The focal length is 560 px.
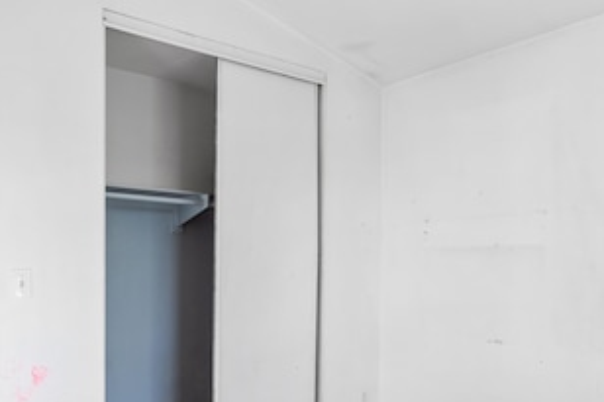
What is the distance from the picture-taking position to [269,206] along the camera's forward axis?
10.1 feet

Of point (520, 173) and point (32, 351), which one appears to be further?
point (520, 173)

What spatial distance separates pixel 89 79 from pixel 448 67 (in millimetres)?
2038

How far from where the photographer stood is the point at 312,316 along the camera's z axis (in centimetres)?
325

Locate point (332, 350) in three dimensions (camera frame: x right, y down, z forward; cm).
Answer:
(16, 87, 332)

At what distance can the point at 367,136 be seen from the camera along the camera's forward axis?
367 cm

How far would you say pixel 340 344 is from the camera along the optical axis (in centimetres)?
338

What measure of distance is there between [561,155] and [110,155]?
2286 millimetres

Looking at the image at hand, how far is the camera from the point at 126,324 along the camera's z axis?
3.12 meters

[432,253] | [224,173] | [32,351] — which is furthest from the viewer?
[432,253]

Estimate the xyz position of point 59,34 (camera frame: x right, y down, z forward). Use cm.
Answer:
(-100, -69, 224)

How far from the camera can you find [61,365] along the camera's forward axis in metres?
2.12

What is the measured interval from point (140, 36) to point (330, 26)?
1.06 metres

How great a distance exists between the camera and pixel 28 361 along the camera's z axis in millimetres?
2016

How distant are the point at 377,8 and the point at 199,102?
1.20m

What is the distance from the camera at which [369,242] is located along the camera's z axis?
11.9ft

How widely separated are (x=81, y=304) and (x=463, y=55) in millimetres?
2406

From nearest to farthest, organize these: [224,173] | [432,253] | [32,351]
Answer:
[32,351] < [224,173] < [432,253]

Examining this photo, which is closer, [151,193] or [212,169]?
[151,193]

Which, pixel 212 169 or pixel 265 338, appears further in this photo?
pixel 212 169

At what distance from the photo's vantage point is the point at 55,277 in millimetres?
2134

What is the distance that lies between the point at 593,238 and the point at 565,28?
38.9 inches

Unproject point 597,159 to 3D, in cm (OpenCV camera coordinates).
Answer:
(127, -16, 294)
